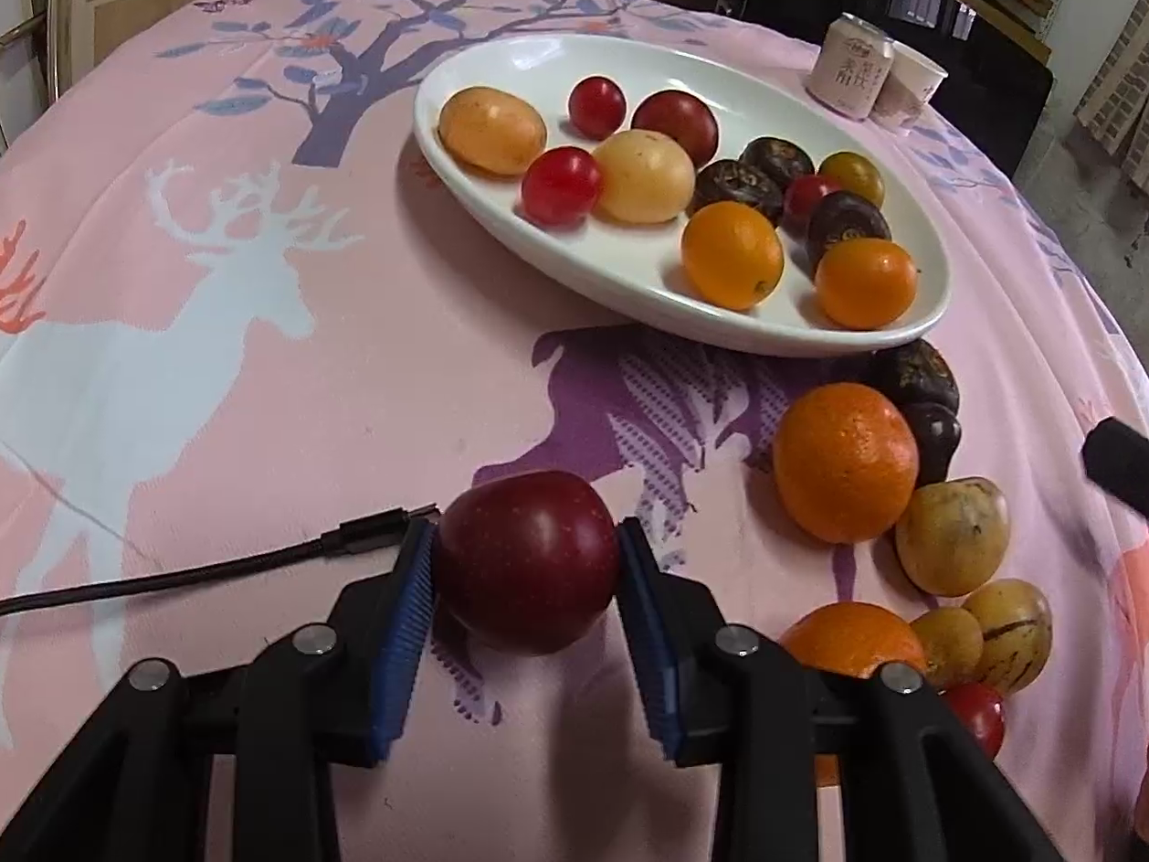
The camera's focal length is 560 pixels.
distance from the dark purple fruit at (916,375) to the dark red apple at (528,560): 7 inches.
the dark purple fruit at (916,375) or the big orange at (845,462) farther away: The dark purple fruit.
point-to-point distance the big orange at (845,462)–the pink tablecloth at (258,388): 6 inches.
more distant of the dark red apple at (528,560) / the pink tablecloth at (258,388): The pink tablecloth.
